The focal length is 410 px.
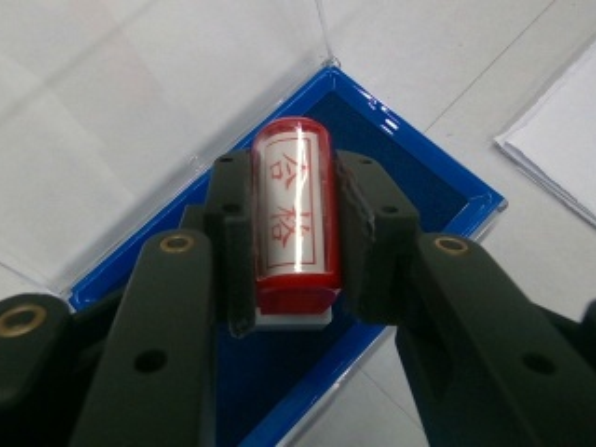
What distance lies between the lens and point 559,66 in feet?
0.599

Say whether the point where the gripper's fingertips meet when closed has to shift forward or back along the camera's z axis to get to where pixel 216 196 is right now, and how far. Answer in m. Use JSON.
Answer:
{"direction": "back", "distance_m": 0.018}

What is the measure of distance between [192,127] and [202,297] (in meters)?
0.123

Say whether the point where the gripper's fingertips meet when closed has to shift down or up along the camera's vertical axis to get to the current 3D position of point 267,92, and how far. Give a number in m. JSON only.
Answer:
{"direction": "up", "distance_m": 0.053}

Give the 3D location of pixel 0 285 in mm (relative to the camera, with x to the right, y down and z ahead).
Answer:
(-116, 24, 148)

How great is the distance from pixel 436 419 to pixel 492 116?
5.58 inches

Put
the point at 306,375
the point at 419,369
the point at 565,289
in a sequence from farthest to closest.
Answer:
the point at 565,289
the point at 306,375
the point at 419,369

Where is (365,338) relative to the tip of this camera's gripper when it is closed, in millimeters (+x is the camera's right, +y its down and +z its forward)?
(26, 41, 23)

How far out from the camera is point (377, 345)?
0.477 ft

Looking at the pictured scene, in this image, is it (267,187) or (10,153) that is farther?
(10,153)

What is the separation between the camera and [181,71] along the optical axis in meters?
0.180

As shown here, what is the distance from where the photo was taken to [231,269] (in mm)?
85

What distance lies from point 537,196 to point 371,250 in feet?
0.365

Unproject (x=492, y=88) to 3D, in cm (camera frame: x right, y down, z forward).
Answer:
(8.2, -5.8, 17.9)

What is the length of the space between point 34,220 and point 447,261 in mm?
157

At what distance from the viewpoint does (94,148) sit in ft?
0.549

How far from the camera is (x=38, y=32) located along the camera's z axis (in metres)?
0.186

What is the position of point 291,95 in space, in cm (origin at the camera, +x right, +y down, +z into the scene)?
(-0.3, -4.9, 15.7)

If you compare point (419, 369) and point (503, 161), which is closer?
point (419, 369)

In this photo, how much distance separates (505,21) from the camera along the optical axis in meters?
0.190

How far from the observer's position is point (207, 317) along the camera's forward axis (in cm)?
6.1

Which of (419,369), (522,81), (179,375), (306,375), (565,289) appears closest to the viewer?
(179,375)

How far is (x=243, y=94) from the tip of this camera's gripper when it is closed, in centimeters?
8.9

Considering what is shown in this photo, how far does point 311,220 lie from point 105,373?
0.203 ft

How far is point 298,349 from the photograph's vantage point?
0.428ft

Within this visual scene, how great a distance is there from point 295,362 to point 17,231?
12.3cm
